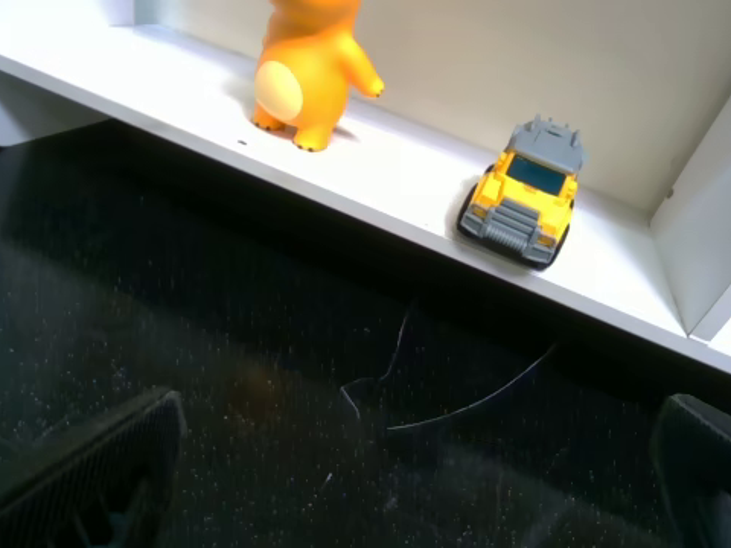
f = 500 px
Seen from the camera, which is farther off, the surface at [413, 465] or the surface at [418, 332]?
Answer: surface at [418, 332]
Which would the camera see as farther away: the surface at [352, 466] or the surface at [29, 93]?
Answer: surface at [29, 93]
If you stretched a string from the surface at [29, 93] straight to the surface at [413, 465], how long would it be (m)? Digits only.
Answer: 0.430
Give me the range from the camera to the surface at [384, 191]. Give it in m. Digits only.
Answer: 0.332
